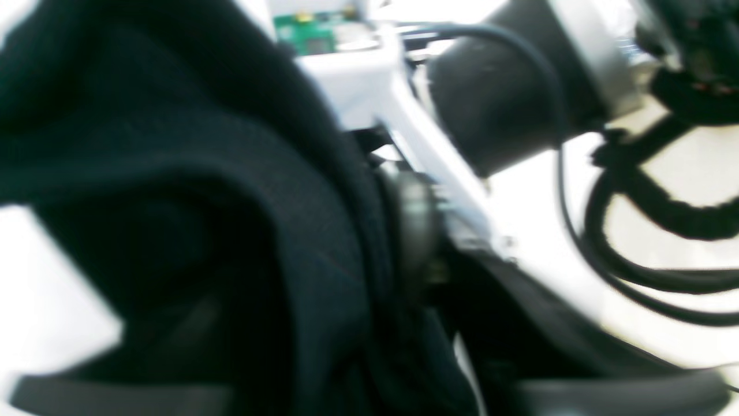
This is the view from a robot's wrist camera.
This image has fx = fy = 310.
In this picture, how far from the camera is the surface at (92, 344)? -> about 171 millimeters
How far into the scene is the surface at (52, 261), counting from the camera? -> about 171 millimeters
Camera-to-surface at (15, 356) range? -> about 167 millimeters
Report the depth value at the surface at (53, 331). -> about 170 millimeters
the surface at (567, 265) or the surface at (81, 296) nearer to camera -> the surface at (81, 296)
